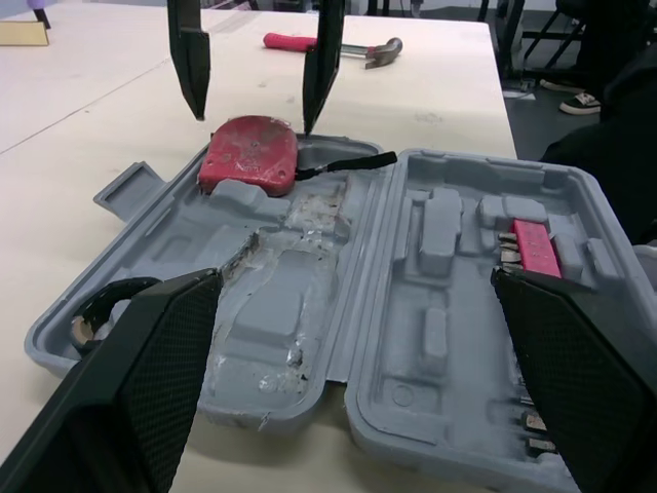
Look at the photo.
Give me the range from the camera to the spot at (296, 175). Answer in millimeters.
About 260 millimeters.
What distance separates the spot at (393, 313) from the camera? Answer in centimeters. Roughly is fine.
Looks like 18 centimeters.
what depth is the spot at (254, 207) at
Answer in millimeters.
230 millimeters or so.
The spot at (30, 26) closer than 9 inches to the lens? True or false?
false
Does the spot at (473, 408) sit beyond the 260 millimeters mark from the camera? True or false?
false
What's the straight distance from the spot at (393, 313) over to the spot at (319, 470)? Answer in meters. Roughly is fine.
It's about 0.07 meters.
